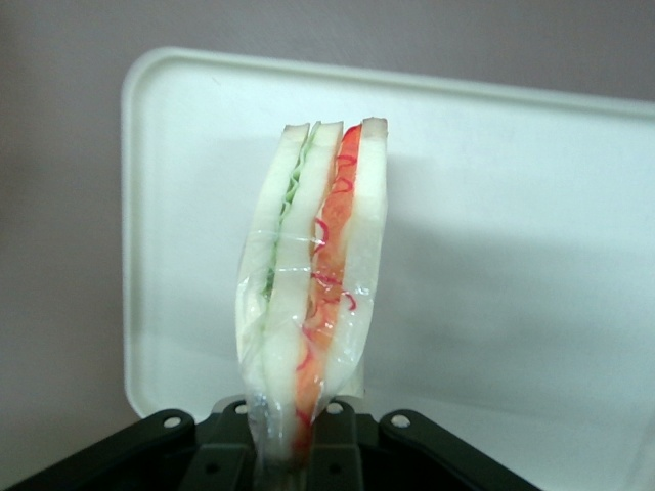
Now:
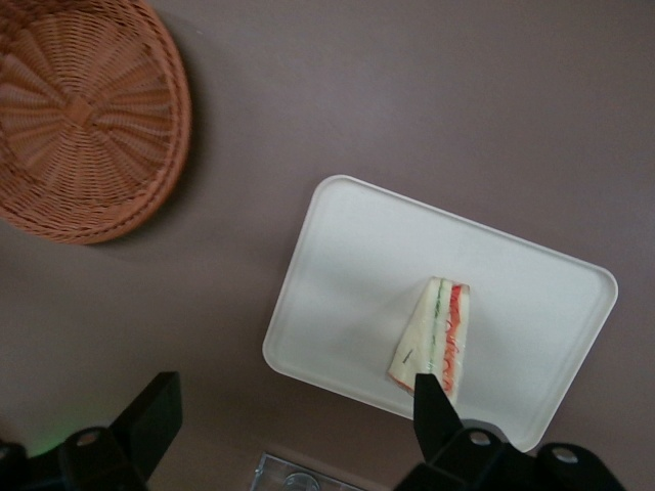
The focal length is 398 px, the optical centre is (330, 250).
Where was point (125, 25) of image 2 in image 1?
out of view
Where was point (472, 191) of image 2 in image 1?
[424, 28]
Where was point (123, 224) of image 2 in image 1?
out of view
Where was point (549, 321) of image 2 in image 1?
[636, 264]
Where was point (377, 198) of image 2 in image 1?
[247, 90]
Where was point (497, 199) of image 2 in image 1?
[481, 32]
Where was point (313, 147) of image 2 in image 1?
[112, 20]
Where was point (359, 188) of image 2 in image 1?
[211, 78]
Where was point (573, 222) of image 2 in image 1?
out of view
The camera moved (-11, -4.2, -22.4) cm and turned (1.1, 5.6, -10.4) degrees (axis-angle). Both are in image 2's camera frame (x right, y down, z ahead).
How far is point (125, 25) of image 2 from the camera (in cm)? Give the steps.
Match in image 1: out of view, so can't triangulate
Estimated depth ≈ 43.0 cm
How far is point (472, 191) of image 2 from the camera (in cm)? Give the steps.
Match in image 1: (424, 28)
Lens distortion: small
Without the rotation = (424, 28) rotated by (-1.1, -5.6, 10.4) degrees = (420, 59)
Parallax in y = 59 - 191 = -132 px
Pixels from centre = 59 - 250 = -191 px
Depth = (focal length × move down - pixels from centre × move ahead) / parallax = (398 × (-4.2) - (-191) × (-22.4)) / (-132) = (-1671.6 - 4278.4) / (-132) = -5950 / (-132) = 45.1 cm
